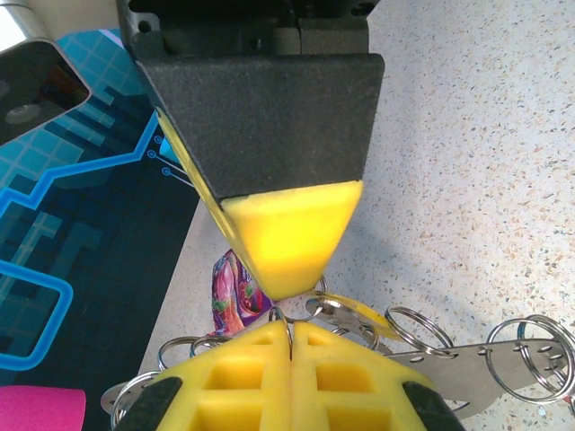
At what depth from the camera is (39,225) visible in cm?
54.1

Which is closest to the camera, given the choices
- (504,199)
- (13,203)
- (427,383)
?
(427,383)

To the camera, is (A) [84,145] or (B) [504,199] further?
(A) [84,145]

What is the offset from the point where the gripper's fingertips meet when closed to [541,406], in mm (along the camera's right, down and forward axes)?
(138, 71, 98)

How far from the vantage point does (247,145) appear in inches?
3.11

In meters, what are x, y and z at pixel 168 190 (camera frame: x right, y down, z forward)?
(-0.238, -0.048, 0.699)

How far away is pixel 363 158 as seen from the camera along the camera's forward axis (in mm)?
86

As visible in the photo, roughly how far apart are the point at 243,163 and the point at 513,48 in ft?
1.141

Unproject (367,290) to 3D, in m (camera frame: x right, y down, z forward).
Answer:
(0.072, 0.068, 0.313)

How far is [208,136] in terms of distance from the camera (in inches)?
3.02

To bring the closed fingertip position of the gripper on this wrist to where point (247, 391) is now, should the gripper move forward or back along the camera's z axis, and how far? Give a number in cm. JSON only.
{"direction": "back", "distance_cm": 3.2}

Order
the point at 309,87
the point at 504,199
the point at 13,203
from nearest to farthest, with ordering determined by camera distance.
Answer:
1. the point at 309,87
2. the point at 504,199
3. the point at 13,203

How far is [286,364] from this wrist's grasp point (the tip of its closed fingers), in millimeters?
25

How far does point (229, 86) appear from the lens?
7.8 cm

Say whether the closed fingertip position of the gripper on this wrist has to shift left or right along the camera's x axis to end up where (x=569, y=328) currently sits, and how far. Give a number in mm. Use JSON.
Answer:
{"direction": "right", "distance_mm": 158}

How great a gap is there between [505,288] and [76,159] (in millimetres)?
645

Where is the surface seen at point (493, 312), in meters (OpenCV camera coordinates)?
(0.136, 0.065, 0.229)

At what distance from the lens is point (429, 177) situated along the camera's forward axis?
320mm

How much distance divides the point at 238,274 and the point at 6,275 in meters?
0.355

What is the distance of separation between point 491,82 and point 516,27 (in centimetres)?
6.1

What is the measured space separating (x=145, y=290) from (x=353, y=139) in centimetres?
62.3

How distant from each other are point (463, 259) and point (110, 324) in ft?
1.800

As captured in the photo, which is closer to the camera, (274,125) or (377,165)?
(274,125)

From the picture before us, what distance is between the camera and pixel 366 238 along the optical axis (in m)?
0.343

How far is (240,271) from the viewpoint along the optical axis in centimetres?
42.5

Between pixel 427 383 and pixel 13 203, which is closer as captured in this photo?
pixel 427 383

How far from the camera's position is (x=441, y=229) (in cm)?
28.6
